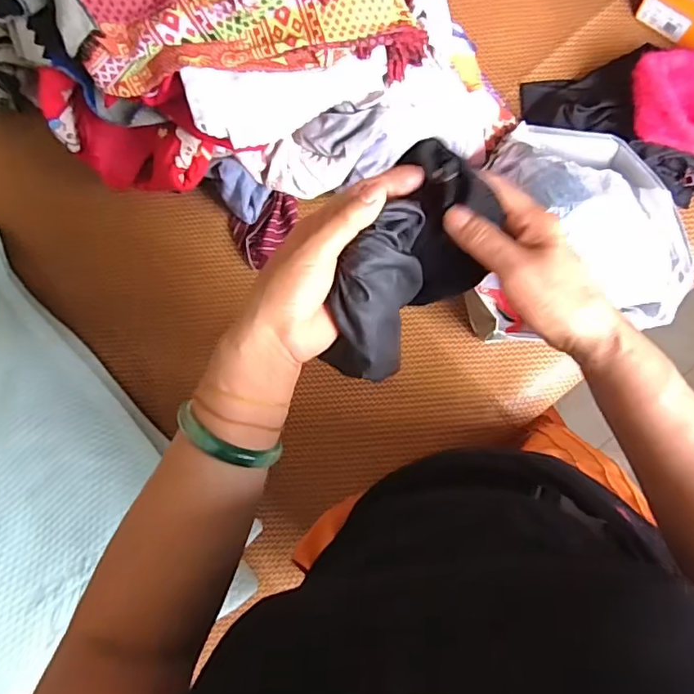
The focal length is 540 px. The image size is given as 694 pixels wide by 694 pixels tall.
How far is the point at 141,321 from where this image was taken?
0.91 m

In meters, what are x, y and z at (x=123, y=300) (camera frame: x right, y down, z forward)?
(-0.359, -0.079, 0.896)

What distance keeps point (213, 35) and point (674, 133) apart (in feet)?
2.15

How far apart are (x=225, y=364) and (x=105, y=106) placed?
0.60m

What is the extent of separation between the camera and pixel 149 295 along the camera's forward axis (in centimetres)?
91.1

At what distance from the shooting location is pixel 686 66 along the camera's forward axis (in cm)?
78.8

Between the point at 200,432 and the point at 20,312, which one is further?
the point at 20,312

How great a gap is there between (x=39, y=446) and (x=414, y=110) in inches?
27.63

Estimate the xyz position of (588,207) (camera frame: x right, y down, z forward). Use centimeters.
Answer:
(32.2, -18.7, 68.4)

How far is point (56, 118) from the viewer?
2.688 feet

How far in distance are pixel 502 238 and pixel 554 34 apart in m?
0.79

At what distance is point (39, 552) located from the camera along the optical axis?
29.57 inches

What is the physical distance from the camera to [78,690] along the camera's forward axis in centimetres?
30.9

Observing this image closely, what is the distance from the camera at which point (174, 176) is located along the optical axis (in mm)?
796

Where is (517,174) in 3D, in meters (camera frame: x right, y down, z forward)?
(0.237, -0.241, 0.719)

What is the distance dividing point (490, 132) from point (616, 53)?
314 millimetres

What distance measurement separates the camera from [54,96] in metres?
0.81

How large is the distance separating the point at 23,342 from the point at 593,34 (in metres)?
1.04

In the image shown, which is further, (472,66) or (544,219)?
(472,66)

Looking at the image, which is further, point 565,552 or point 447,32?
point 447,32

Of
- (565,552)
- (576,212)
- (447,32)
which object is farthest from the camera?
(447,32)

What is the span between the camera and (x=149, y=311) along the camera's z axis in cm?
91.5

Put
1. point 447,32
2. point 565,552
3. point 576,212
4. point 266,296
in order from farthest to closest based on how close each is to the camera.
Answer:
point 447,32
point 576,212
point 266,296
point 565,552
